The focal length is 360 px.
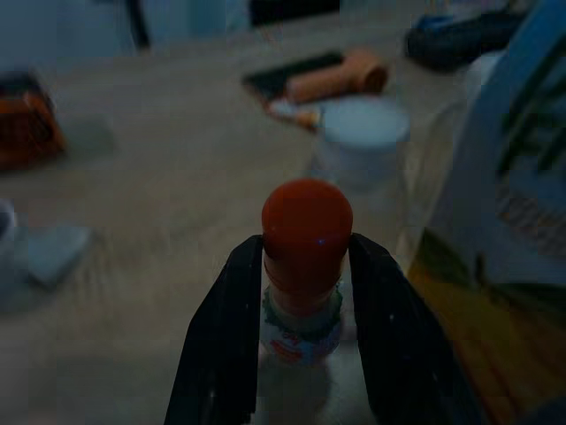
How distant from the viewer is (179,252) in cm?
25.7

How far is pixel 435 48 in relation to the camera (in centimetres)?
43.9

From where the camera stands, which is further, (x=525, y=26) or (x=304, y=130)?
(x=304, y=130)

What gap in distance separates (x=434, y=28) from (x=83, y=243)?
48.7 centimetres

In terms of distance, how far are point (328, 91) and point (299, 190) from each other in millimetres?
319

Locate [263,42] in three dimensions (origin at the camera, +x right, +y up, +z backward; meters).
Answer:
(-0.032, 0.249, -0.523)

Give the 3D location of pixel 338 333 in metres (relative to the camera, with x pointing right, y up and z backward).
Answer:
(0.017, -0.040, -0.116)

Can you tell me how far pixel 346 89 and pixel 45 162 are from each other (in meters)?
0.318

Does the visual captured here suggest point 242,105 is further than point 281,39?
No

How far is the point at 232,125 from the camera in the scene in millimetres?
368

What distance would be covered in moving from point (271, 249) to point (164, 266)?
7.01 inches

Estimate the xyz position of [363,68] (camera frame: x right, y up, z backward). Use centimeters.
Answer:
(8.6, 15.8, -39.3)

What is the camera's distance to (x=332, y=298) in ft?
0.358

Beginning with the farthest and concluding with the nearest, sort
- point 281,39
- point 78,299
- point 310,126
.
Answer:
point 281,39 → point 310,126 → point 78,299

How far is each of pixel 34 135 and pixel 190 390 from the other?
1.127 feet

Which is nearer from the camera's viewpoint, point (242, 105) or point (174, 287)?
point (174, 287)

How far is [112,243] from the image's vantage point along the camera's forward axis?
10.42 inches

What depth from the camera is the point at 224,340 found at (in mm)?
67

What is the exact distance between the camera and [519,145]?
0.094m

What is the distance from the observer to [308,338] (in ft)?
0.355

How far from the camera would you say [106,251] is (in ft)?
0.853

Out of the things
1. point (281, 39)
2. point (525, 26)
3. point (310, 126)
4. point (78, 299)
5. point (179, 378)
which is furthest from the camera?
point (281, 39)

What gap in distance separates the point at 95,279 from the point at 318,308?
198 millimetres
